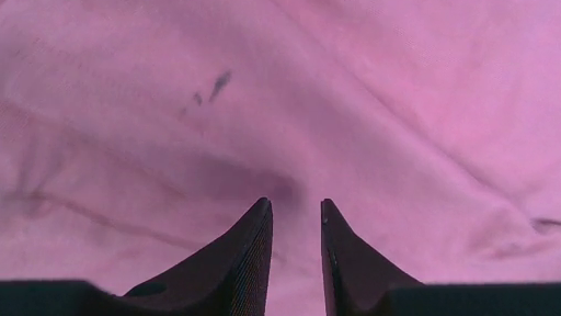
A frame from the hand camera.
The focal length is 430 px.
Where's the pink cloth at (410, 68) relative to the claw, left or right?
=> right
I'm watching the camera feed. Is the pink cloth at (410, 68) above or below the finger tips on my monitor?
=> above
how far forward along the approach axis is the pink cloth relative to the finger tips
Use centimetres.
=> 5.7
